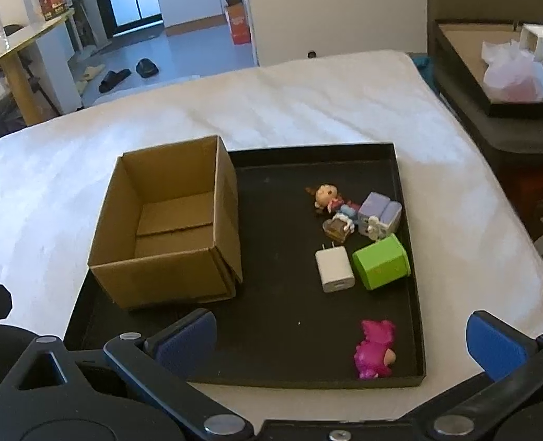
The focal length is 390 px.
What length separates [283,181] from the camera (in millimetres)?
580

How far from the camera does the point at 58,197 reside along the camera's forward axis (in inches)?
27.21

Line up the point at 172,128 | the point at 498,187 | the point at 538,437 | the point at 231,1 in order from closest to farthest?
1. the point at 538,437
2. the point at 498,187
3. the point at 172,128
4. the point at 231,1

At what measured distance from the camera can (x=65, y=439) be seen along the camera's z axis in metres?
0.050

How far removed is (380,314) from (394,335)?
0.098ft

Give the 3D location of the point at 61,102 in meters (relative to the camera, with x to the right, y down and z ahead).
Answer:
(-1.203, -0.640, 1.896)

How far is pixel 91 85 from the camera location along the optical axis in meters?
2.365

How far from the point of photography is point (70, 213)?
0.640 m

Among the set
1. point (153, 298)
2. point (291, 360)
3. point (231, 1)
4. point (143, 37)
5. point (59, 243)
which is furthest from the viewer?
point (143, 37)

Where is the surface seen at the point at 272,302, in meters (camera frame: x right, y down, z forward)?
(-0.001, 0.095, 0.447)

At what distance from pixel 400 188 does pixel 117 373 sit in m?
0.468

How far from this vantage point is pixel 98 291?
498mm

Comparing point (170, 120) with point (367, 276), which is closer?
point (367, 276)

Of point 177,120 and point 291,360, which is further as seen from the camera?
point 177,120

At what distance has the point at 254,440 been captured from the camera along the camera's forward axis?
0.054 metres

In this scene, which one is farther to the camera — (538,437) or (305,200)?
(305,200)

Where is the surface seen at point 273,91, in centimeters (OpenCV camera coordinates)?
(-0.1, -27.5, 80.7)

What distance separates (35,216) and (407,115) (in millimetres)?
735

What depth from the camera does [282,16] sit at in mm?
1673

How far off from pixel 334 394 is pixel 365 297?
120 mm

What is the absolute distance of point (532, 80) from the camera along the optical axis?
0.592 meters

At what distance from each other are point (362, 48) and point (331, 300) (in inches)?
66.82

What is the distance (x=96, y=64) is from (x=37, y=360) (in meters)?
3.223
